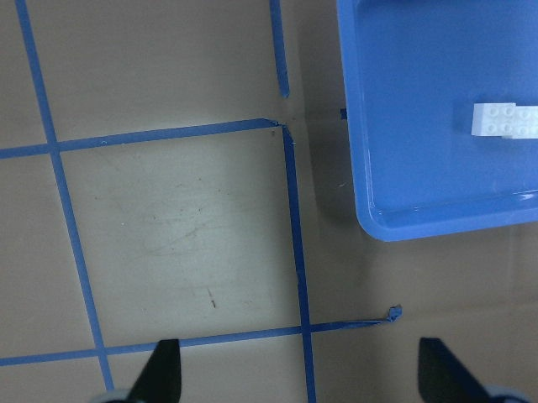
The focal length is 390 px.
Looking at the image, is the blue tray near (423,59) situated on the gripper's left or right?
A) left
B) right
B)
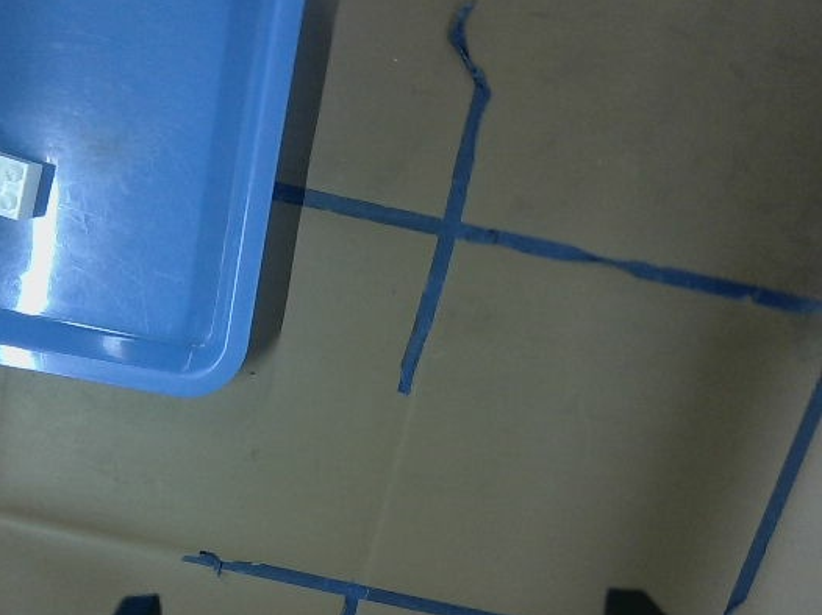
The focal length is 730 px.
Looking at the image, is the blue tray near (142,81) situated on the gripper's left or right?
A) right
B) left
B)
